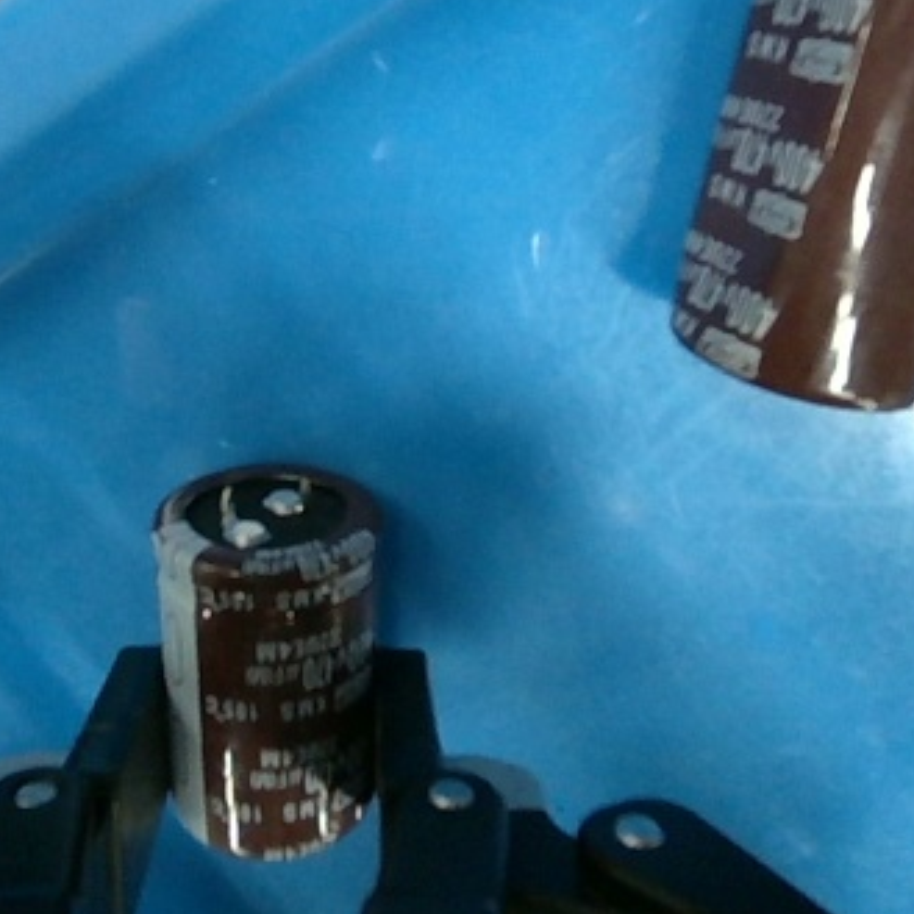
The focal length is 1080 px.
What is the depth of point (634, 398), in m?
0.148
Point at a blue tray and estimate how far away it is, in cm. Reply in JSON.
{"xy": [318, 165], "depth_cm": 14.2}
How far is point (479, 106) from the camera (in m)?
0.138
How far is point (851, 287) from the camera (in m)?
0.110
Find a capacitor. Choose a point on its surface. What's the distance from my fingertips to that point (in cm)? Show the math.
Where the fingertips would meet: at (269, 749), depth ≈ 16.4 cm
Capacitor: at (262, 545), depth ≈ 12.9 cm
Forward = object depth − fingertip depth = 12.9 − 16.4 = -3.5 cm
Right of the fingertips ≈ 0.1 cm
Down from the fingertips ≈ -3.8 cm
Straight-line distance = √(forward² + right² + down²) = √((-3.5)² + 0.1² + (-3.8)²) = 5.2 cm
